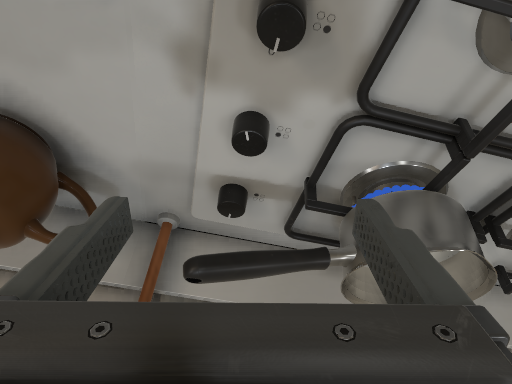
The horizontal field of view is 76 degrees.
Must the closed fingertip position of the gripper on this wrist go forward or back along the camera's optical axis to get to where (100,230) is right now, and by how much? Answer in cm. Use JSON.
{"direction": "back", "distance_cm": 3.2}

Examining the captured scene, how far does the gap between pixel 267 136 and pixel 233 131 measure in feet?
0.104

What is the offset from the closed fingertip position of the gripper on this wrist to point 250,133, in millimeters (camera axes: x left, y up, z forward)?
(-2, 64, 130)

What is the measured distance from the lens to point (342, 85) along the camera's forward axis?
28.0 centimetres

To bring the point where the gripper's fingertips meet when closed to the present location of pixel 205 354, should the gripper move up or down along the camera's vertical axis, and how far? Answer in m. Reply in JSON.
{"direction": "down", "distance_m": 0.019}

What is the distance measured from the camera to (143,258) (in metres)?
0.449

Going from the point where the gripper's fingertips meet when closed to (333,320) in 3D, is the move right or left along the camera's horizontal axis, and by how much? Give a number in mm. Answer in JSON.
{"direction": "right", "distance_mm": 23}

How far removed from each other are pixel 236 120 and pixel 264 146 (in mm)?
36

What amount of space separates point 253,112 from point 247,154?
0.040m

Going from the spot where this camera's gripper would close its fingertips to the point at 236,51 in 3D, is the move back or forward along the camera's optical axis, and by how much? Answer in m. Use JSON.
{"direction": "forward", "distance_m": 0.101}

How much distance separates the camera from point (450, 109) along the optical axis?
29.0 cm

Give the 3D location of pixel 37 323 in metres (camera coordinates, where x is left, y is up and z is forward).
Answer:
(0.046, -0.028, 0.069)

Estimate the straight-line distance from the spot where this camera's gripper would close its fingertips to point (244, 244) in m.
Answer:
0.340

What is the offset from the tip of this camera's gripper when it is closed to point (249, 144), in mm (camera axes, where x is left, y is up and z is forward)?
(-1, 56, 140)

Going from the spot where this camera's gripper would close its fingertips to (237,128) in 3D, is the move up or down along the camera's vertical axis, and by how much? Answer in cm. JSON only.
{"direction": "up", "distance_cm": 7.0}

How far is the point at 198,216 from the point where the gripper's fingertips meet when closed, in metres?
0.298

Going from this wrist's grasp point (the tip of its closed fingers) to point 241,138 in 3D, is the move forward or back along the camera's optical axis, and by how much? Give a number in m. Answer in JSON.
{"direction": "forward", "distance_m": 0.135}

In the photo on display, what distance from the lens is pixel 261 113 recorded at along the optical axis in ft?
1.015

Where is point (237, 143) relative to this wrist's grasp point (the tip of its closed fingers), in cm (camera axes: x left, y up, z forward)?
(1.0, 5.7, 14.0)

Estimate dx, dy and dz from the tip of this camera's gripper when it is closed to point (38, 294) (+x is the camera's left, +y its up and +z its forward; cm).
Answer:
(5.7, -1.8, -6.7)
